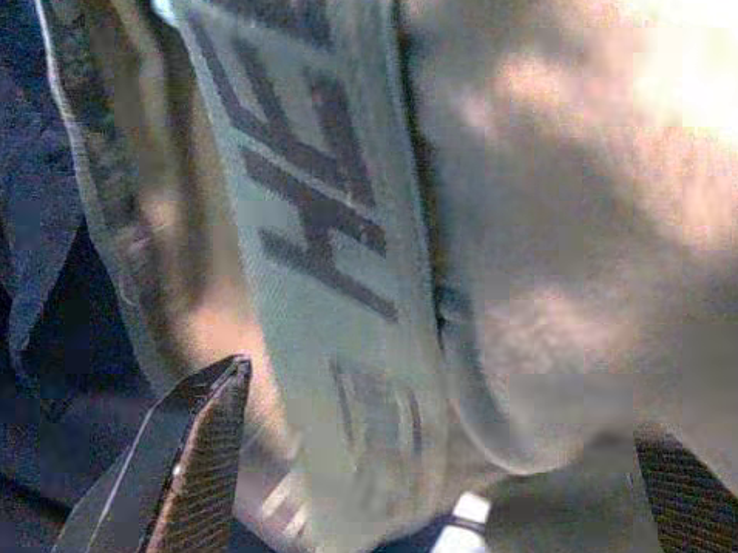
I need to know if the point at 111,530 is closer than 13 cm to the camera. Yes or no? Yes
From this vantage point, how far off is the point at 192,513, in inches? 3.2 in
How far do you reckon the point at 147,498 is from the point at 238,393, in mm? 29 mm
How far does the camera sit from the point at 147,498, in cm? 7.6 cm
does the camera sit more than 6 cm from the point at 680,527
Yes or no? Yes
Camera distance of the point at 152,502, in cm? 7.5 cm
